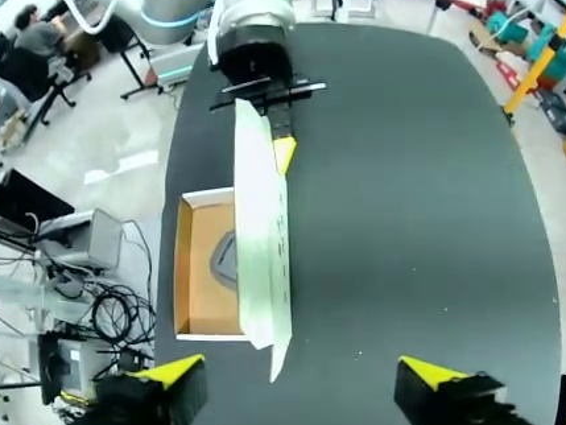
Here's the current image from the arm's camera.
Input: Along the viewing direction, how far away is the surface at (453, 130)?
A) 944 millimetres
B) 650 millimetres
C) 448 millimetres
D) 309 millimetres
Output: C) 448 millimetres
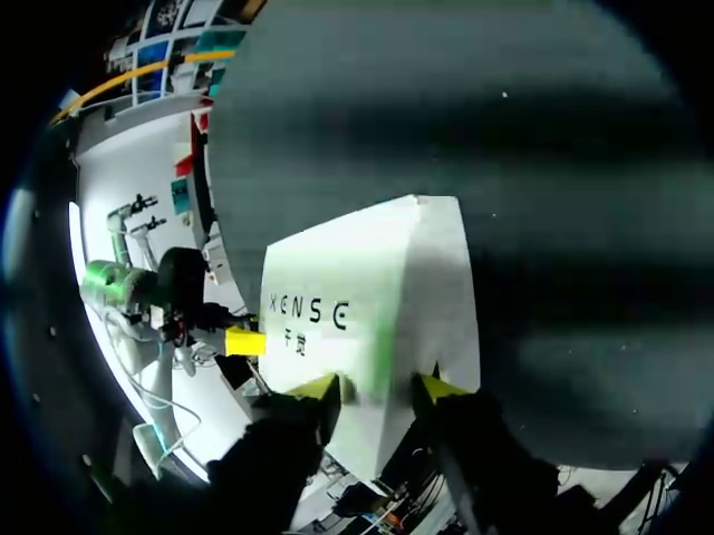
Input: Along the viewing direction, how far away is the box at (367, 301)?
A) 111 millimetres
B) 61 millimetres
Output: A) 111 millimetres
